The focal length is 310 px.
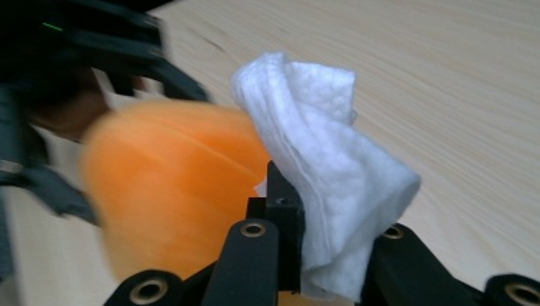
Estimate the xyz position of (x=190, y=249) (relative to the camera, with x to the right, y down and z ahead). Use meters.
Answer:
(-0.026, 0.032, 0.103)

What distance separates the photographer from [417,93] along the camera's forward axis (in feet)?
0.94

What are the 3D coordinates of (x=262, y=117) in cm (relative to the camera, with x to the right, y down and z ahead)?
(-0.2, -0.9, 8.4)

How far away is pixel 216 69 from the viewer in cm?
36.0

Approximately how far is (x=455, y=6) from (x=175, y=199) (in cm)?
42.4

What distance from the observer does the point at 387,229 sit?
0.07 meters

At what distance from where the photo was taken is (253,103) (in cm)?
8.6

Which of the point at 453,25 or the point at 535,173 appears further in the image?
the point at 453,25

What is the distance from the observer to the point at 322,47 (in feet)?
1.18

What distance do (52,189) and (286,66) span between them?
0.12 m

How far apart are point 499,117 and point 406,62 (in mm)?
105

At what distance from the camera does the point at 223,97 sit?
323mm

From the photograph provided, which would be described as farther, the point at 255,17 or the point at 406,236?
the point at 255,17

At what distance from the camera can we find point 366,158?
2.89 inches

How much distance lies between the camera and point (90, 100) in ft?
0.65

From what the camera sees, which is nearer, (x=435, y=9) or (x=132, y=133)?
(x=132, y=133)

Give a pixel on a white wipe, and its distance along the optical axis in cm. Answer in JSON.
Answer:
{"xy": [327, 179], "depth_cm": 7.1}

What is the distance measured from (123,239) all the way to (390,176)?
10.9 centimetres
